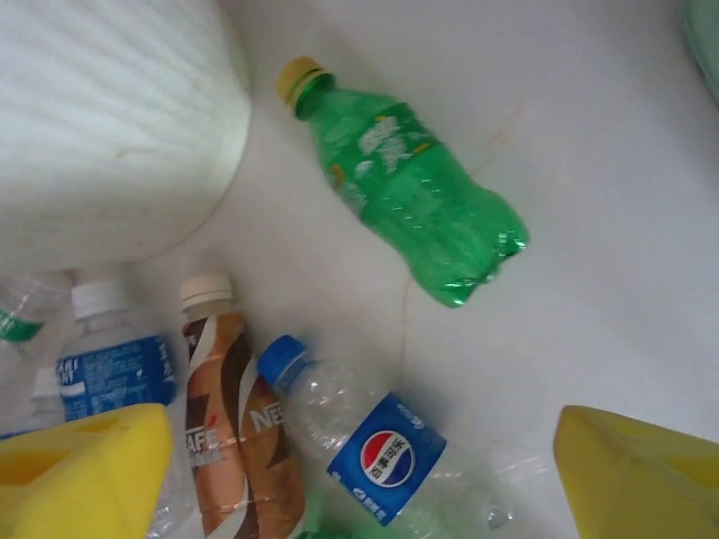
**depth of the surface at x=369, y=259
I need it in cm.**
27.6

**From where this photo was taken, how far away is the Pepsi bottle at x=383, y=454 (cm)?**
22.1

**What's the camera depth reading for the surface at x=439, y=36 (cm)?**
26.2

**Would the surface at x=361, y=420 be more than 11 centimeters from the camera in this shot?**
yep

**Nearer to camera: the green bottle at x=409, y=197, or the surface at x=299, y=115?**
green bottle at x=409, y=197

